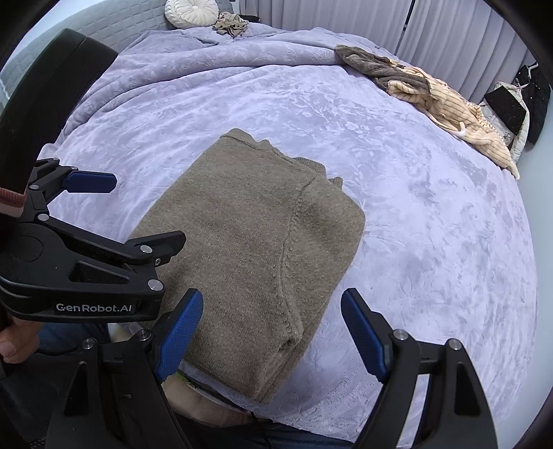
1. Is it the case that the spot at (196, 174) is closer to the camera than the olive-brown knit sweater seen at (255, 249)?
no
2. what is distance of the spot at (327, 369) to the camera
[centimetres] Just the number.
17.7
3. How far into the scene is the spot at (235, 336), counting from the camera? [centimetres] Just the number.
15.3
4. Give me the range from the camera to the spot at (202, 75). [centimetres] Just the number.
43.0
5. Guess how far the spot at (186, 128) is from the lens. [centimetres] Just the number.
33.5
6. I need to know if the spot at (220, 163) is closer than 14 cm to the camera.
no
